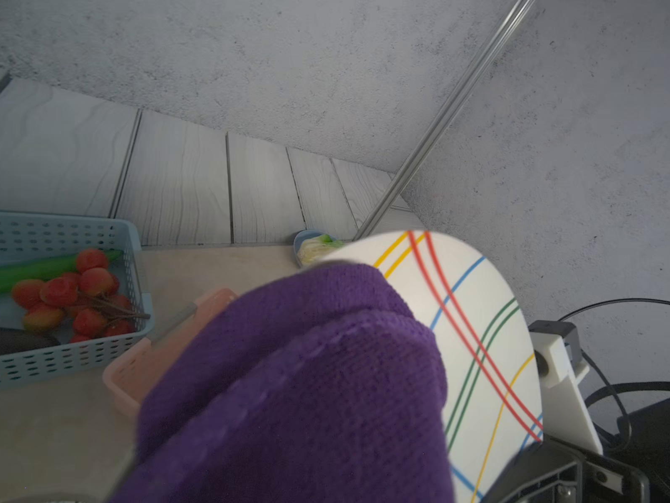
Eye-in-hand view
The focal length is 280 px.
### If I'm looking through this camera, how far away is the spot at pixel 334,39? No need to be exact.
about 686 millimeters

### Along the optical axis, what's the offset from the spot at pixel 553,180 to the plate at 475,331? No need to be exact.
about -610 millimeters

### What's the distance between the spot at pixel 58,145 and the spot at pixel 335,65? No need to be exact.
about 602 millimeters

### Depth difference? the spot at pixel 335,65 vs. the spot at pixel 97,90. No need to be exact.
about 140 millimeters

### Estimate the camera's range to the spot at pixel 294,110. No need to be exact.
about 782 millimeters

